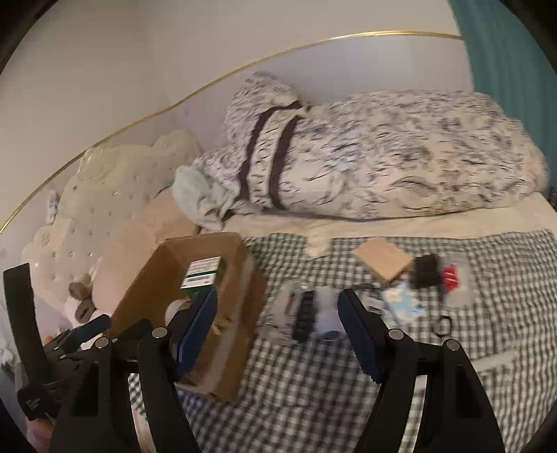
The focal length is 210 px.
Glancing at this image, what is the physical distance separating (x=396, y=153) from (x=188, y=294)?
0.567 meters

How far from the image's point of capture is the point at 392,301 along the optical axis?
310mm

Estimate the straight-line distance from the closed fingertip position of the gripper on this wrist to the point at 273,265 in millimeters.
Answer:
382

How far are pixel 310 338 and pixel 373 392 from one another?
0.474 ft

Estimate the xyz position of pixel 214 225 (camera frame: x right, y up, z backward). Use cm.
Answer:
(-22.1, 2.8, -72.3)

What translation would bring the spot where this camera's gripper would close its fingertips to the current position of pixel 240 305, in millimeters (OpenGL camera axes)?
(-62, -77, -193)

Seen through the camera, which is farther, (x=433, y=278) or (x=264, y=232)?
(x=264, y=232)

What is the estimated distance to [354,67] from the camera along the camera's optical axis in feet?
2.719

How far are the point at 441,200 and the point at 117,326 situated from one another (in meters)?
0.742

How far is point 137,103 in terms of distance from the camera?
3.763 feet

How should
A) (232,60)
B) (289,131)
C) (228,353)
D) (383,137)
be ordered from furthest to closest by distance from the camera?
(232,60) > (289,131) > (383,137) > (228,353)

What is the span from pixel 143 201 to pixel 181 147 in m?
0.555

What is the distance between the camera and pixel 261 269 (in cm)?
50.7

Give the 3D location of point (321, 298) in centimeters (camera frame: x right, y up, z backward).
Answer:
(7.5, -11.4, -36.3)

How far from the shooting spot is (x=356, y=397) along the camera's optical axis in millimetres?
222

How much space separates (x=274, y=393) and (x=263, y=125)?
64.0 cm

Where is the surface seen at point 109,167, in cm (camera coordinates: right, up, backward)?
(-106.8, 41.7, -99.8)

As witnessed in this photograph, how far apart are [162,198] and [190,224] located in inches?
8.56

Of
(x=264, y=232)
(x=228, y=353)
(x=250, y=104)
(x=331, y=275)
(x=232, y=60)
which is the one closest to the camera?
(x=228, y=353)

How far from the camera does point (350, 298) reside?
10.1 cm

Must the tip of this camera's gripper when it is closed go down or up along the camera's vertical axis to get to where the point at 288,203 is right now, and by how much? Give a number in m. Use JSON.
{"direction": "up", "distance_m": 0.115}

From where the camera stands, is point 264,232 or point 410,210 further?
point 264,232

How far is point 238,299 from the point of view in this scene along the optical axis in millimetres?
320

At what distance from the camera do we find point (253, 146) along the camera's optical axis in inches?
22.11

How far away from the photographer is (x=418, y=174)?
41.4 centimetres

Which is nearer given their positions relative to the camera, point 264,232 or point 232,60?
point 264,232

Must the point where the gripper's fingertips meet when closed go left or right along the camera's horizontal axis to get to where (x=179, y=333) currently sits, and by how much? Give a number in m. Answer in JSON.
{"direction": "left", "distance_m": 0.040}
